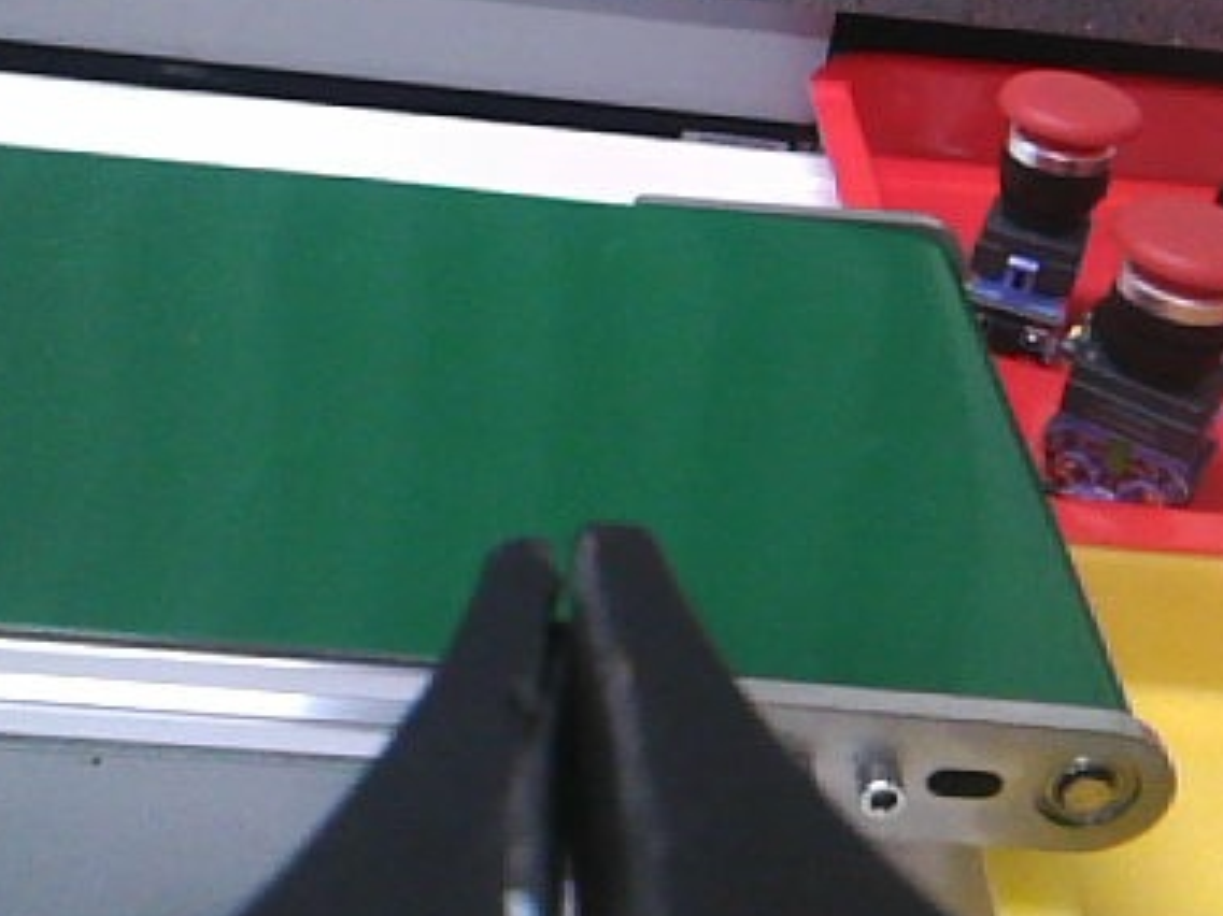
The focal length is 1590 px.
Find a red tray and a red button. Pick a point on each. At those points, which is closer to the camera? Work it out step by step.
Red tray: pixel (908, 124), depth ≈ 55.0 cm
Red button: pixel (1060, 108), depth ≈ 42.6 cm
Comparison: 42.6 < 55.0
Closer to the camera: red button
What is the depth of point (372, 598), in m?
0.256
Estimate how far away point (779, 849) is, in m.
0.074
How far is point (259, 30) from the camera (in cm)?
55.2
